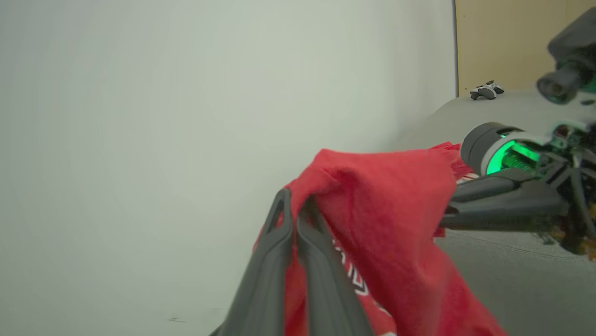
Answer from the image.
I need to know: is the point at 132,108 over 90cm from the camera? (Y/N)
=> N
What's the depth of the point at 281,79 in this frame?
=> 83.5cm.
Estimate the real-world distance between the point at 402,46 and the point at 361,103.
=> That's roughly 48.3cm.
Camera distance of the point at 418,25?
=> Roughly 137.8cm.
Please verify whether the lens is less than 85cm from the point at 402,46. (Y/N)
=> N
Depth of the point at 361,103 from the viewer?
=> The point at 361,103 sits about 111.7cm away.
